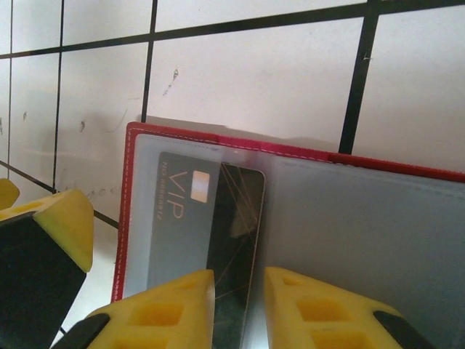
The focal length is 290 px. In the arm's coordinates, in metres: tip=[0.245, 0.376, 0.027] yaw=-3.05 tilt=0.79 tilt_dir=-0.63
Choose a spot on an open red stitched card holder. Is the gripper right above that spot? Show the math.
Open red stitched card holder: pixel (305, 155)
Where the gripper would land: (255, 274)
Error right in the picture: about 0.019 m
Error up in the picture: about 0.040 m
Picture right, in the arm's axes = (cos(yaw), sin(yaw)) = (cos(-3.05), sin(-3.05)) = (-0.996, -0.091)
Picture up, in the arm's axes = (-sin(yaw), cos(yaw)) = (0.091, -0.996)
Move = error right * picture right + error up * picture up = 0.019 * (-0.996, -0.091) + 0.040 * (0.091, -0.996) = (-0.015, -0.042) m
Target = tip + move = (0.245, 0.376) + (-0.015, -0.042) = (0.230, 0.334) m
Distance to move = sqrt((-0.015)^2 + (-0.042)^2) = 0.045 m
Lined up (within 0.02 m)? 0.045 >= 0.02, so no
